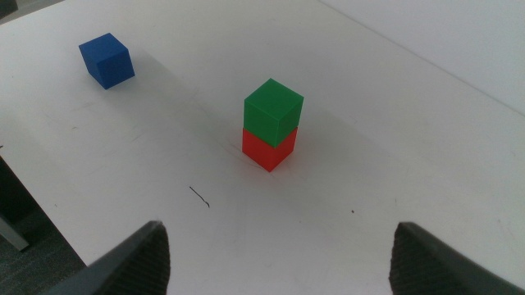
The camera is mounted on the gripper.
Question: Which is the far one, the blue cube near (x=107, y=59) or the green cube near (x=272, y=111)?
Answer: blue cube

Question: Is the width of the blue cube near (x=107, y=59) above 10 cm? Answer yes or no.
Answer: no

